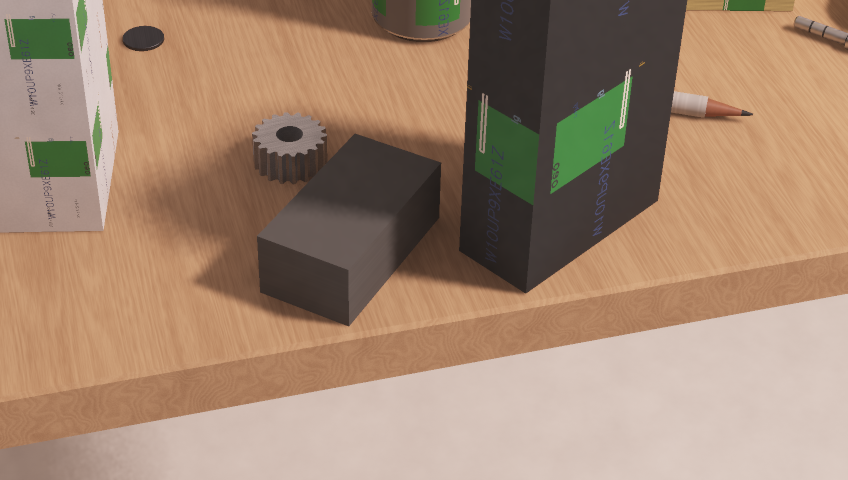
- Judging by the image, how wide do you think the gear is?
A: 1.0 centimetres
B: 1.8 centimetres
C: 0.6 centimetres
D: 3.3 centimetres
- D
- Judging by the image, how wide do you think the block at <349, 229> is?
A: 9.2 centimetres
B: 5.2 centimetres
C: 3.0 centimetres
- B
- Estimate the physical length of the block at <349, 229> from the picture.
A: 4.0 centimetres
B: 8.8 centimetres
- B
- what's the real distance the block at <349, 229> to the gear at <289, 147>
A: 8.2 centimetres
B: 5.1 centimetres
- A
